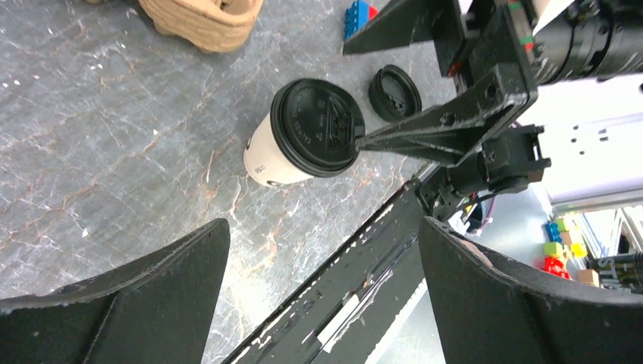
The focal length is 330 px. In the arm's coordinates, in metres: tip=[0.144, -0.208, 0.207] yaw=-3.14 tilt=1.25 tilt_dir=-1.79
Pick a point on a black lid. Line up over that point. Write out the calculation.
Black lid: at (393, 95)
Where the gripper would land: (206, 256)
Gap right in the image ~ 0.250 m
Gap up in the image ~ 0.253 m
Image right, in the arm's axes = (cos(yaw), sin(yaw)) = (cos(-3.14), sin(-3.14)) = (-1.000, -0.002)
Image up, in the arm's axes = (-sin(yaw), cos(yaw)) = (0.002, -1.000)
Move = gap right * image right + gap up * image up = 0.250 * (-1.000, -0.002) + 0.253 * (0.002, -1.000) = (-0.249, -0.254) m
Target = tip + move = (0.144, -0.208) + (-0.249, -0.254) = (-0.105, -0.462) m
Length of the move = sqrt((-0.249)**2 + (-0.254)**2) = 0.356 m
Lined up already (within 0.02 m)? 0.356 >= 0.02, so no
